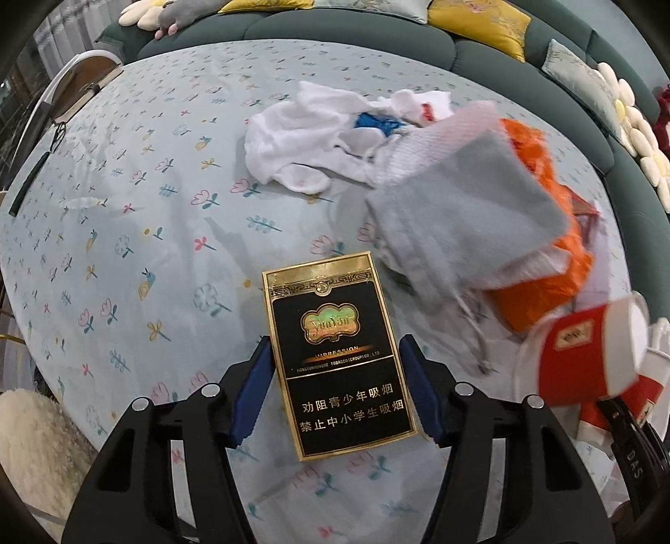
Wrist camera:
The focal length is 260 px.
What's the distance from my viewpoint to the tablecloth seen at [138, 201] (mm)?
164
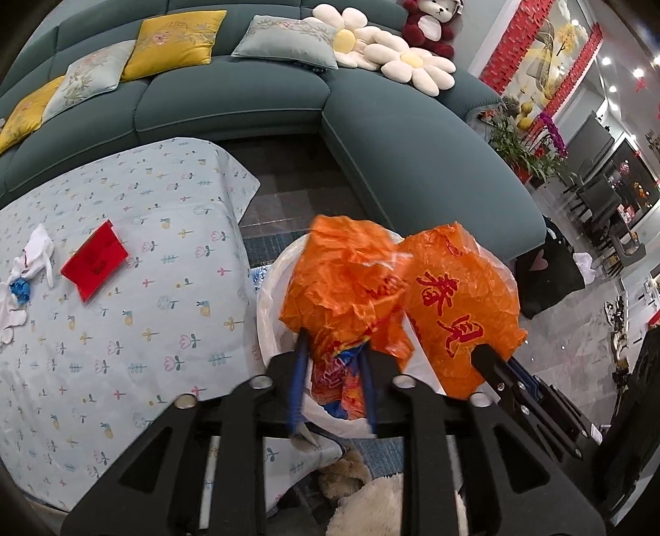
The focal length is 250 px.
What's the distance from my viewpoint to the tabletop seen at [124, 313] (mm)?
212
